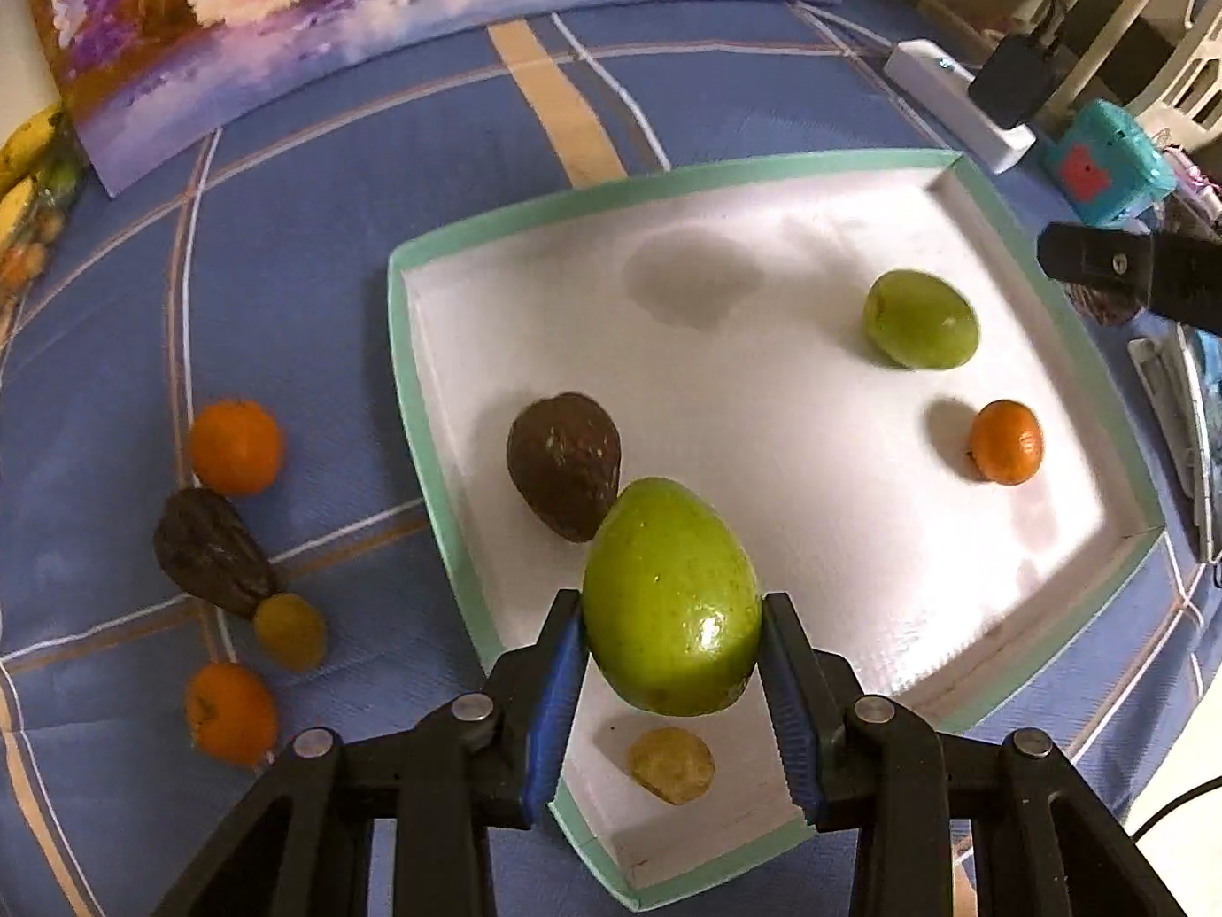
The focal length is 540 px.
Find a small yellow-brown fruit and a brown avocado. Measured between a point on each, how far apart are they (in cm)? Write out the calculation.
Small yellow-brown fruit: at (288, 631), depth ≈ 13.1 cm
Brown avocado: at (562, 464), depth ≈ 14.9 cm
Gap across the image ≈ 10.0 cm
Depth gap = 14.9 - 13.1 = 1.8 cm
Total distance = √(gap across the image² + depth gap²) = √(10.0² + 1.8²) = 10.2 cm
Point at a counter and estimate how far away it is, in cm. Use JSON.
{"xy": [301, 212], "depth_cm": 18.9}
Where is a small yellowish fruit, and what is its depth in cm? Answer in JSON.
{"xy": [670, 762], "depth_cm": 13.6}
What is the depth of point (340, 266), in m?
0.185
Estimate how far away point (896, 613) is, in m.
0.177
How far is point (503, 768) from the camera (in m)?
0.064
